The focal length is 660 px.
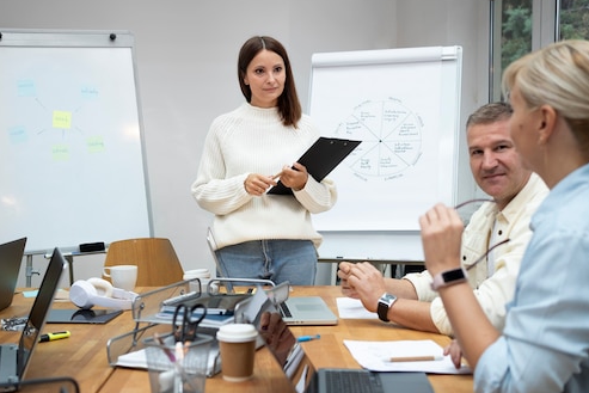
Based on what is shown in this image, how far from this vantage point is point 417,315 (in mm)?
1639

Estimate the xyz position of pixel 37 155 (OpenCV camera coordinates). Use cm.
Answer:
(-128, -20, 330)

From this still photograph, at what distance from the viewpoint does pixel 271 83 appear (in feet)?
8.62

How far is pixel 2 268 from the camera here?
1946mm

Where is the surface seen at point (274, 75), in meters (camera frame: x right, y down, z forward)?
(-0.08, -0.48, 2.64)

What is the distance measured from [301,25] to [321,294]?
8.35 feet

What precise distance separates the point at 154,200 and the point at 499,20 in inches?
94.2

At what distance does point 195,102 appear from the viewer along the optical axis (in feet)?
13.8

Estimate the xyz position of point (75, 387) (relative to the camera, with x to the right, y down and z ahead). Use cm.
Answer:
(-28, 25, 85)

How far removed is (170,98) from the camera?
4.20m

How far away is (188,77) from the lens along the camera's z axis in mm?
4205

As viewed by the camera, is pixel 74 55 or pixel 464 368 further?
pixel 74 55

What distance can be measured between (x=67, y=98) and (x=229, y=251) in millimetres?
1367

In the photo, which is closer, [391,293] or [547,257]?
[547,257]

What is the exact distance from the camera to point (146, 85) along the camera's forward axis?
13.7ft

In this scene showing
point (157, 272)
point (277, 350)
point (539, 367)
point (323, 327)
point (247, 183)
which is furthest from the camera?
point (157, 272)

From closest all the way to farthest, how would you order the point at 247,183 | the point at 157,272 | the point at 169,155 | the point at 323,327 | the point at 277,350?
the point at 277,350 → the point at 323,327 → the point at 247,183 → the point at 157,272 → the point at 169,155

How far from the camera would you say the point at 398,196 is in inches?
127

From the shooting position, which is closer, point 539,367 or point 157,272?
point 539,367

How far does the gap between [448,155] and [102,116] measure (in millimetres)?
1776

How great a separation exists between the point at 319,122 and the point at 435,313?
1.92 metres

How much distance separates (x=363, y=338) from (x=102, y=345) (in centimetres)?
63

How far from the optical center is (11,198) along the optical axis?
3.25 m
